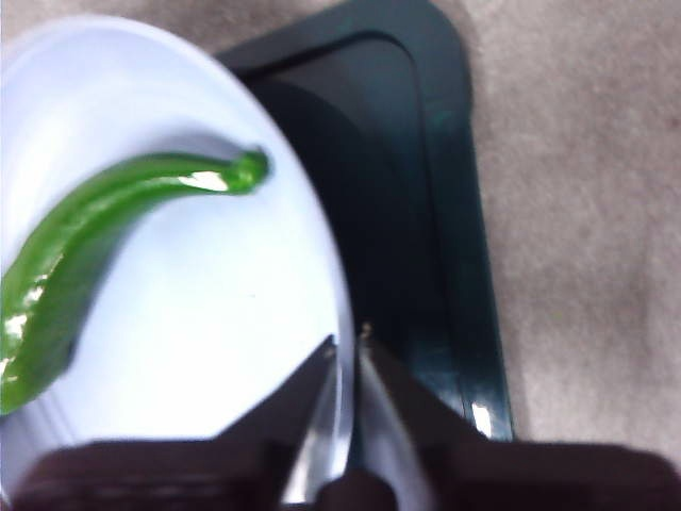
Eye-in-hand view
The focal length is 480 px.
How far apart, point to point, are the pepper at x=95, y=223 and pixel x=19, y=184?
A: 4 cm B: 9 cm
A
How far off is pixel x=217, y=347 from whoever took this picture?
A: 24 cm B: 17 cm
B
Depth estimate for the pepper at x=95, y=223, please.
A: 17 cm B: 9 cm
A
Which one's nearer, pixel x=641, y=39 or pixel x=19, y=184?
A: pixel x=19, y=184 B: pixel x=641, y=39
B
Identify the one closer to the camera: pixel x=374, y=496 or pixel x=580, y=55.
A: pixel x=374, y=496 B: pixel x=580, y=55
A
